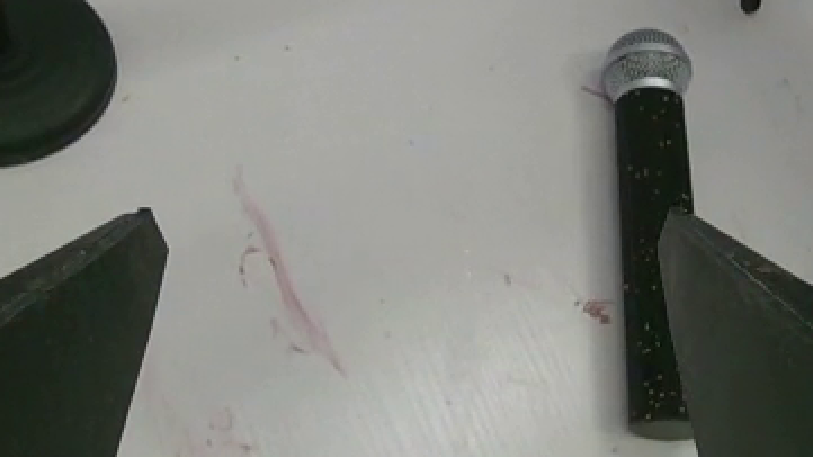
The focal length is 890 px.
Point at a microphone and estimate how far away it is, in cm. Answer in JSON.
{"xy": [649, 66], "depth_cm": 49.7}
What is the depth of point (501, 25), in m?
0.54
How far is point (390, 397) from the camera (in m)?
0.40
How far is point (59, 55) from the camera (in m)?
0.42
